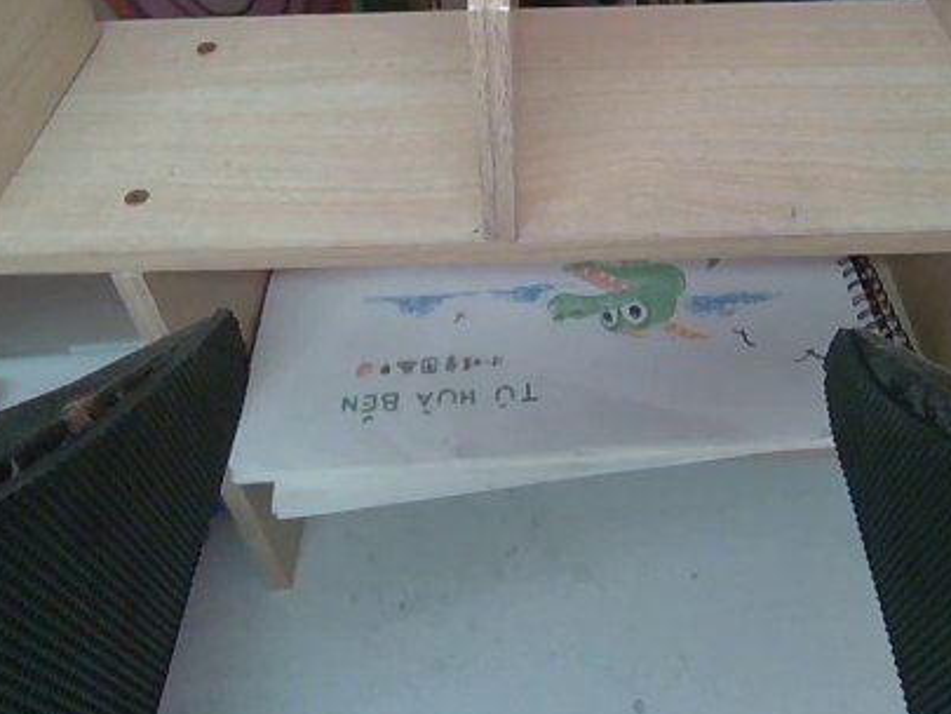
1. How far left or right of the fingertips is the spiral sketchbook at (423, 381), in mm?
52 millimetres left
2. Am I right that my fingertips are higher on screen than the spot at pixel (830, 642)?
yes
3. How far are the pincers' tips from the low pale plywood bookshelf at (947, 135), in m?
0.249 metres
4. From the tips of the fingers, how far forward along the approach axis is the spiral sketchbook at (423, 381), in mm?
128 millimetres
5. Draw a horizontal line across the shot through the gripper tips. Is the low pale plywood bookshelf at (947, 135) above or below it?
above
